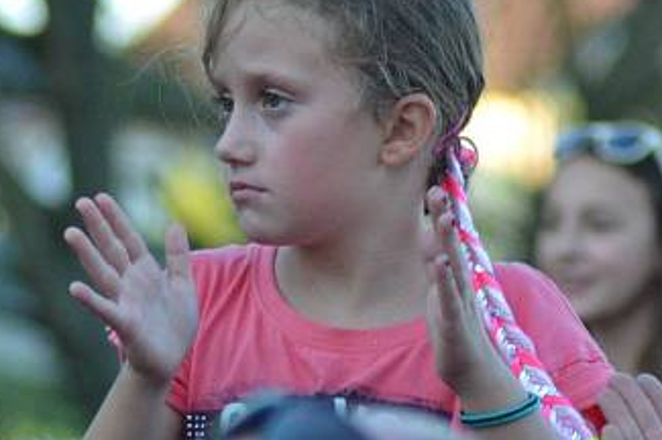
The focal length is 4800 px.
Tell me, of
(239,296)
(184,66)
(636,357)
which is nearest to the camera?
(239,296)

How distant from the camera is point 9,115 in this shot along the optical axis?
20.0 meters

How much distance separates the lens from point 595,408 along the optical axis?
713 centimetres

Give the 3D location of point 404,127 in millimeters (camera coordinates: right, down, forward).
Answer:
(110, -140, 7233)

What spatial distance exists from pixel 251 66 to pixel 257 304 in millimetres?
365

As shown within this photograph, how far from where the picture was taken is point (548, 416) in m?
6.44

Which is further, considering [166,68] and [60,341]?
[60,341]

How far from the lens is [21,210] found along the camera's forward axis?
772 inches

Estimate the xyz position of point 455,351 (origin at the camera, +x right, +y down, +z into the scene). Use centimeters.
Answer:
(16, 17, 610)

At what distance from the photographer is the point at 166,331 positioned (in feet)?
20.7

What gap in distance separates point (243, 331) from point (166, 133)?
1288 centimetres

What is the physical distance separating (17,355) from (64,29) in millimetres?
3282

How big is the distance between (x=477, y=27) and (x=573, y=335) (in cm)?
63

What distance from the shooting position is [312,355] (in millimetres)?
6904

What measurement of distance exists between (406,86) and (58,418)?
46.1 ft

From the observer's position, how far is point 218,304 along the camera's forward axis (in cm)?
720

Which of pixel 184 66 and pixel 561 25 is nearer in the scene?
pixel 184 66

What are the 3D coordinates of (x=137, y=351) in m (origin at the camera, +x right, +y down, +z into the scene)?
(-0.25, 0.17, 6.25)

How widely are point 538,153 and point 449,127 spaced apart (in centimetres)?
1348

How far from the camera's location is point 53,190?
2043cm

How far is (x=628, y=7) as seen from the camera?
21840mm

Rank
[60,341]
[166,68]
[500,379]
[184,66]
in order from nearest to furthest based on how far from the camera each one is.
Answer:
[500,379] < [166,68] < [184,66] < [60,341]

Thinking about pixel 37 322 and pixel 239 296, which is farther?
pixel 37 322
